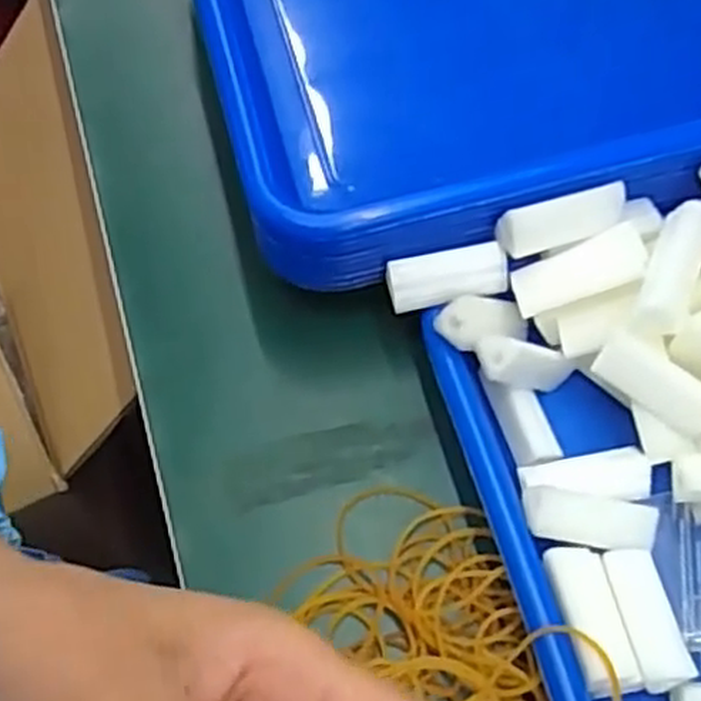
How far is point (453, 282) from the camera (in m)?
0.33
